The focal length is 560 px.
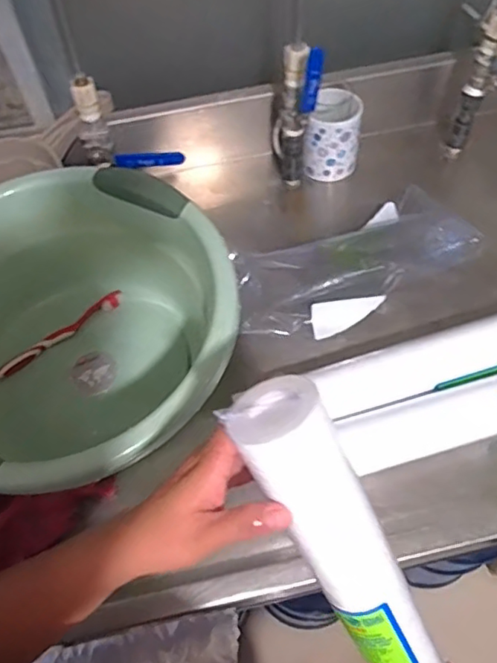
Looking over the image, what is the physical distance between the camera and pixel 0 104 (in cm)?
88.9

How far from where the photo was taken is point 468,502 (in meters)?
0.593

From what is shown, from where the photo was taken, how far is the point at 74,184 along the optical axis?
624 mm

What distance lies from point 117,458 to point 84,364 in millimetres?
234

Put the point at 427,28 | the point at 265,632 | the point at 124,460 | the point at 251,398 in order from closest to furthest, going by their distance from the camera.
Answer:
the point at 251,398 → the point at 124,460 → the point at 427,28 → the point at 265,632

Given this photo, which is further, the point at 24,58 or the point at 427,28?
the point at 427,28

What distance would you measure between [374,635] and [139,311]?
45.5cm

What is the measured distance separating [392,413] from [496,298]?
237mm

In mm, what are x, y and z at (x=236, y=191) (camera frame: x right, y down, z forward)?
(-18, -218, 887)

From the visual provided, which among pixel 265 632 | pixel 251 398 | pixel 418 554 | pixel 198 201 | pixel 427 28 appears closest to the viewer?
pixel 251 398

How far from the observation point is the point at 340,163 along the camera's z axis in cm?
80.2

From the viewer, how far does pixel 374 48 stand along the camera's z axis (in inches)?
41.42

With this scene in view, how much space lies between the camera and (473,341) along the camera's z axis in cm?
63.7

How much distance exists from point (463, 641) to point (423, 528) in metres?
0.884

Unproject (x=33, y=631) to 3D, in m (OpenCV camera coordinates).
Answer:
(-0.139, 0.193, 0.356)

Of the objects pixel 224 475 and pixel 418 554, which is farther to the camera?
pixel 418 554

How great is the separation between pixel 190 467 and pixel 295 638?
3.576ft

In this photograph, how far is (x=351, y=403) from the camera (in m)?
0.597

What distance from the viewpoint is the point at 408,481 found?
24.62 inches

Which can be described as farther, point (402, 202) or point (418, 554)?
point (402, 202)

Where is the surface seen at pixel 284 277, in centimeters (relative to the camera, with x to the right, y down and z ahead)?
(4.5, -6.8, 71.5)

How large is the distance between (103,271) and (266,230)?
25.3cm

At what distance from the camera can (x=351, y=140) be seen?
2.559 feet
